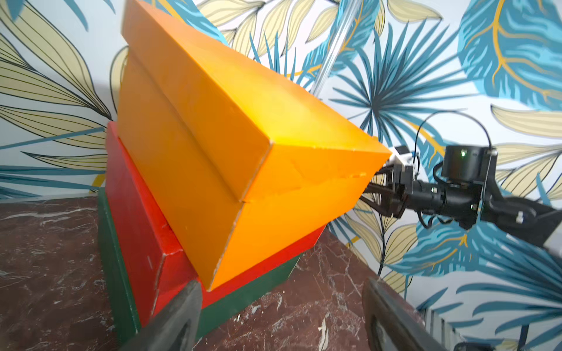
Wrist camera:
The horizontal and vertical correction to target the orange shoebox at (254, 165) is 1.4 cm left and 4.5 cm up.
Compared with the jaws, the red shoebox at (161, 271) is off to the left.
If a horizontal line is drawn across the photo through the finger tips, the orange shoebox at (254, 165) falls above it.
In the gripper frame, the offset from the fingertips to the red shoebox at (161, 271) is 9.9 cm left, 5.2 cm down and 4.9 cm forward.
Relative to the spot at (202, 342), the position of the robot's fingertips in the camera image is higher.
